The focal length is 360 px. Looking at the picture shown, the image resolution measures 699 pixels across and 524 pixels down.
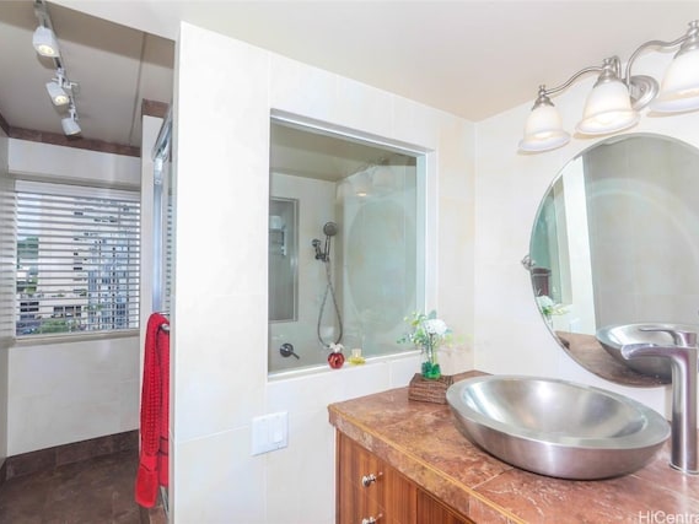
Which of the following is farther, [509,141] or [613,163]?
[509,141]

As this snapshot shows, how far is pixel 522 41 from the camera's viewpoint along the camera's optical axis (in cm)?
114

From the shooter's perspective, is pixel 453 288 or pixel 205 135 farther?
pixel 453 288

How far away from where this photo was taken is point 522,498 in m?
0.77

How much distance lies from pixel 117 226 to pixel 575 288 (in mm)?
3087

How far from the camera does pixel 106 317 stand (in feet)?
9.08

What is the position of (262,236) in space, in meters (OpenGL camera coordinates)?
(-0.29, 0.08, -1.17)

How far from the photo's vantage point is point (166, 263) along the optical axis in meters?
1.65

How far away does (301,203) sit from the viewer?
6.09 ft

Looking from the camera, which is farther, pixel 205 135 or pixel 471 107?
pixel 471 107

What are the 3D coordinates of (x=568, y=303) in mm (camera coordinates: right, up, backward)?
(853, -164, -1414)

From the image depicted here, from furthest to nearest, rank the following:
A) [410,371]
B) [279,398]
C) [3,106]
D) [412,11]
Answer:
[3,106] > [410,371] > [279,398] > [412,11]

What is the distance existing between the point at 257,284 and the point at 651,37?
1.44 m

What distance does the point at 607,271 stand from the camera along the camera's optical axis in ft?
4.35

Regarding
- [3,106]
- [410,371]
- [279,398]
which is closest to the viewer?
[279,398]

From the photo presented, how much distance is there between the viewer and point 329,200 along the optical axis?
2.08 metres

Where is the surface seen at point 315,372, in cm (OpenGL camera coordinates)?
(-13, -40, -130)

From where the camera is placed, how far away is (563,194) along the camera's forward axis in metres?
1.44

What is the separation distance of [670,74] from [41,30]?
1.87 metres

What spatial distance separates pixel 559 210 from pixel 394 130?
0.74 metres

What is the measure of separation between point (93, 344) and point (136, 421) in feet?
2.21

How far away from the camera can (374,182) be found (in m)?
1.95

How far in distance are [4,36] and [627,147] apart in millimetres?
2393
